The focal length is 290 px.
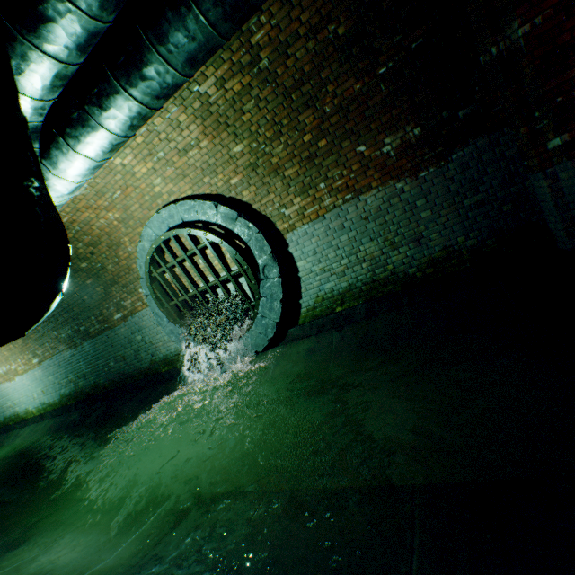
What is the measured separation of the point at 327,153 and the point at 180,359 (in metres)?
5.70

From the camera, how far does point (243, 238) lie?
522 cm

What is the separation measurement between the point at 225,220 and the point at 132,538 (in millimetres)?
4361

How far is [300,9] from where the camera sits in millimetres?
3385

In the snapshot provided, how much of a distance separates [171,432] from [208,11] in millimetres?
5783

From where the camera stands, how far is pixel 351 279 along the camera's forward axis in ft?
16.3

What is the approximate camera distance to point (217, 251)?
17.6ft

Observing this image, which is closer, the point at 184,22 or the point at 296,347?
the point at 184,22

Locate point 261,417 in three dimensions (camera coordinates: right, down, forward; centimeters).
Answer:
(-37, 188, 416)

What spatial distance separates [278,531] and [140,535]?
149 centimetres

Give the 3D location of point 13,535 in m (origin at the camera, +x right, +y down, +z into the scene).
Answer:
(-3.49, 3.15, 3.66)

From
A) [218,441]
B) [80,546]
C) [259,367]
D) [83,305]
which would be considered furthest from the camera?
[83,305]

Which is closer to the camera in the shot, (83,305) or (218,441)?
(218,441)

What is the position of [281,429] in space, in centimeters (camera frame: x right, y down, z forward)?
(-7, 178, 362)

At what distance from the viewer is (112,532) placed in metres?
2.84

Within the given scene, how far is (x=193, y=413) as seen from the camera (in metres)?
5.20

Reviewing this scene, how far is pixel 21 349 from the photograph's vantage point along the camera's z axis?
389 inches

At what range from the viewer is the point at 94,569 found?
2318 mm

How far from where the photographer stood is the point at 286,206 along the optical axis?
5.04m

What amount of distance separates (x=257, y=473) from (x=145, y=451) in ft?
9.47

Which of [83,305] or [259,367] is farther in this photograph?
[83,305]

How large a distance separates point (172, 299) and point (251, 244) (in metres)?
2.72

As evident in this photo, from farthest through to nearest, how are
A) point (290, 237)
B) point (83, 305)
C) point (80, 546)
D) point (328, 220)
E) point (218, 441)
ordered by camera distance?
point (83, 305), point (290, 237), point (328, 220), point (218, 441), point (80, 546)
